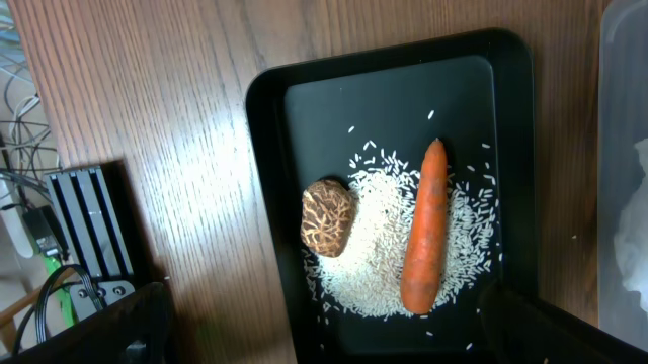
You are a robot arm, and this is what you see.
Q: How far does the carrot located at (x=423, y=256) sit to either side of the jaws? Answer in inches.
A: 2.9 in to the right
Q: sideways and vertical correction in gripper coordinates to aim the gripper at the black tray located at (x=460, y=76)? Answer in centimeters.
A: 9.8 cm to the right, 3.7 cm up
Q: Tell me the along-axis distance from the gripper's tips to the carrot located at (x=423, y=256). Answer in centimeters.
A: 13.0 cm
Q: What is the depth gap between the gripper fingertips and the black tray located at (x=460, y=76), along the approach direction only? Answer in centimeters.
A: 17.8 cm
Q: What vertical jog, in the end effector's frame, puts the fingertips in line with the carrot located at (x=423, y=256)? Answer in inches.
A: 3.5 in down
